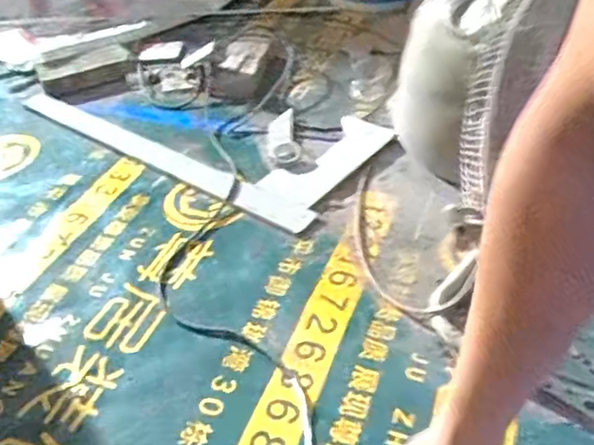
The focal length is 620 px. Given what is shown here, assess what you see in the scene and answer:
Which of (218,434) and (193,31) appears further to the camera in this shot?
(193,31)

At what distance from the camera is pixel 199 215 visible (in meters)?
1.046

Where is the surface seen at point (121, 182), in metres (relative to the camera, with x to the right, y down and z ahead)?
(-0.323, -0.074, 1.140)

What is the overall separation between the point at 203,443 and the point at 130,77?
92.2cm

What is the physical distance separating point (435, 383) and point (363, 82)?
2.584 feet

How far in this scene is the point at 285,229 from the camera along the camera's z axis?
1014 millimetres

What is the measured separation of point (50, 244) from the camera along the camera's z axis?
1010mm

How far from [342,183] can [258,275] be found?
9.56 inches

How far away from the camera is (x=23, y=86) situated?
1.389 meters

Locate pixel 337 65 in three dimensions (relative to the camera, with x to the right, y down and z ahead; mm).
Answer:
(94, -367, 1455)

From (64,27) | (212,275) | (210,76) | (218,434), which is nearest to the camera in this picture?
(218,434)

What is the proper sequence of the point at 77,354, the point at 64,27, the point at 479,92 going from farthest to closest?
the point at 64,27
the point at 77,354
the point at 479,92

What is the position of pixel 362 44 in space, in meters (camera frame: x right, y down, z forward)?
(0.158, -0.429, 1.503)

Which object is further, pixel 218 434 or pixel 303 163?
pixel 303 163

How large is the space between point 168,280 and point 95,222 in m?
0.213

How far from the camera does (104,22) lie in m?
1.578

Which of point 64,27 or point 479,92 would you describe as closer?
point 479,92

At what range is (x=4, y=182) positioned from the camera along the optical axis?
1173mm

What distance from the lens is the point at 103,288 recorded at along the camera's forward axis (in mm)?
932

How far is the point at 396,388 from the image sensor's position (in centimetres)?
77.8

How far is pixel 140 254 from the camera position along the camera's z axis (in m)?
0.988

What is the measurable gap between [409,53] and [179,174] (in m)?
0.453

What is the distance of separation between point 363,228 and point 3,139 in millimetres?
765
